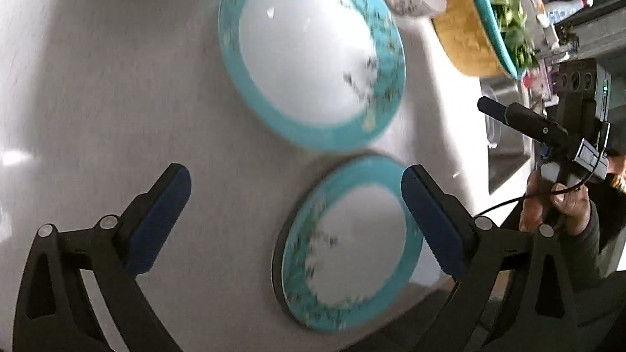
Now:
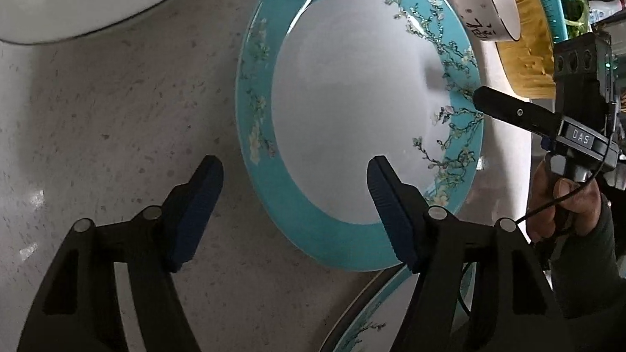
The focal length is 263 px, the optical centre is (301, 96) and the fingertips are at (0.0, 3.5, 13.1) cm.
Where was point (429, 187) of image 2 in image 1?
[361, 111]
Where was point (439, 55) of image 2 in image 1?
[365, 20]
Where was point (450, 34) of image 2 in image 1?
[372, 6]
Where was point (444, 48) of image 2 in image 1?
[369, 16]
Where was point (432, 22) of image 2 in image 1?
out of view
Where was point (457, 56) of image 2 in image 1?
[380, 22]
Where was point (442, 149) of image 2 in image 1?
[371, 88]
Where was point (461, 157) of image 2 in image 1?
[388, 93]
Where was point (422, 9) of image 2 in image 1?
out of view
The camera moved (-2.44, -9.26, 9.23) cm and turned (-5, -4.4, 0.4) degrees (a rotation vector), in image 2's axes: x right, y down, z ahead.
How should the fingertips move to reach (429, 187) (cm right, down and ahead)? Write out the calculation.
Match in image 1: (361, 111)
Lens distortion: too large to triangulate
Depth: about 19.2 cm
Right of the camera: about 10.7 cm
Down from the camera: about 7.5 cm
From the fingertips = (right, down, depth) - fingertips = (10.7, 7.5, 19.2) - (0.0, 3.5, 13.1) = (10.7, 4.0, 6.1) cm
Between the fingers? no
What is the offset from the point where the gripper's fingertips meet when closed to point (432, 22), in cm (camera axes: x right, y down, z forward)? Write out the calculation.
Match in image 1: out of view, so can't triangulate
Depth: about 21.3 cm
Right of the camera: about 12.0 cm
Down from the camera: about -6.8 cm
From the fingertips = (right, down, depth) - fingertips = (12.0, -6.8, 21.3) - (0.0, 3.5, 13.1) = (12.0, -10.3, 8.2) cm
Between the fingers? no
